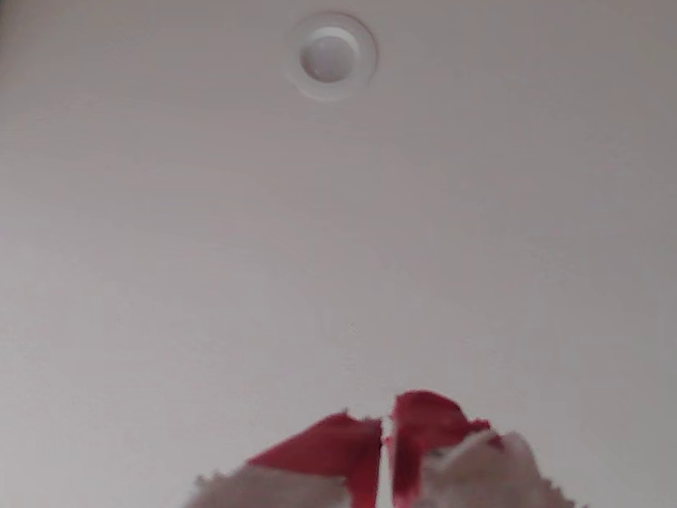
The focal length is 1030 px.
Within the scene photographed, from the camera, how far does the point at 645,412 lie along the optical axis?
123.8 cm

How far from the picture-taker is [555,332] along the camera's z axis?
4.131ft

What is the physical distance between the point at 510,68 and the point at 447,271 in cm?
28.1

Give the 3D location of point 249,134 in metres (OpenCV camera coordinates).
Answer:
(-0.115, -0.154, 1.319)

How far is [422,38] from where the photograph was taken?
1323 millimetres

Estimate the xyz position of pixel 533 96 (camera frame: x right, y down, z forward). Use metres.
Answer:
(0.254, -0.204, 1.303)

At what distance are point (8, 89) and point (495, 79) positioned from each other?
2.180 feet

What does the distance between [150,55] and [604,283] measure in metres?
0.669

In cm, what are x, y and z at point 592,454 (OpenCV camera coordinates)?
(32.0, 25.5, 123.5)

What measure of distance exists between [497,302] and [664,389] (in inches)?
9.81

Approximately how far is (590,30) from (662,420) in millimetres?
525

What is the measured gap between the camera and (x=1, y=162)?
1336 millimetres

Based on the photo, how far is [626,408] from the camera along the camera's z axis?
1.241 m

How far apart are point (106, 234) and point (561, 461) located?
25.72 inches

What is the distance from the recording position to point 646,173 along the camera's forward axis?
4.201ft

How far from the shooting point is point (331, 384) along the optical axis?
126.7 cm

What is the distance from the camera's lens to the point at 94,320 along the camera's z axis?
1.298m

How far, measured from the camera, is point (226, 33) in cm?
134.1
